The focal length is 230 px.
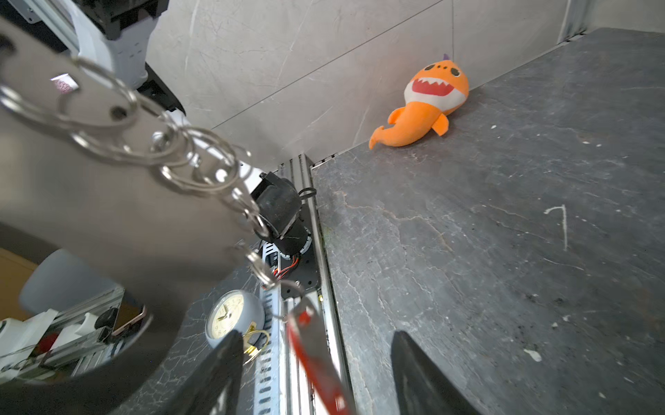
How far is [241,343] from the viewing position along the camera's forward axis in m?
0.09

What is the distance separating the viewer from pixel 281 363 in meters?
0.33

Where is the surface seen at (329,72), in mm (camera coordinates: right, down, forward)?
(30, -313, 573)

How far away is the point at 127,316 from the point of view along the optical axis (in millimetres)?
494

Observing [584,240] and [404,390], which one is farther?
[584,240]

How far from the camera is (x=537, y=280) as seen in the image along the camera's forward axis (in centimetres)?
27.2

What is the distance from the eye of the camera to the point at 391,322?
305mm

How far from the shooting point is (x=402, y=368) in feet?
0.27

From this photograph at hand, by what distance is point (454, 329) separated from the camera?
0.898 ft

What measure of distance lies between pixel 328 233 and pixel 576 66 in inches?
22.98

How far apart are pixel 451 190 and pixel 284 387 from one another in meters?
0.38

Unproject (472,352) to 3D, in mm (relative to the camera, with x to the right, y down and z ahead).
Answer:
(169, 149, 254)

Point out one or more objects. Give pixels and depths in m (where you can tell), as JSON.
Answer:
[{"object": "red-tagged key", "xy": [312, 355]}, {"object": "orange plush toy", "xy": [424, 104], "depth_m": 0.485}, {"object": "keyring", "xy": [255, 261]}]

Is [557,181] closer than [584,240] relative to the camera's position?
No

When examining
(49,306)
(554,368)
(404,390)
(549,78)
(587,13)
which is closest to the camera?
(404,390)

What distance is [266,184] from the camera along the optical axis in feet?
1.23

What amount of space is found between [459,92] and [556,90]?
0.17 meters

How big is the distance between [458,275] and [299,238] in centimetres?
24.7
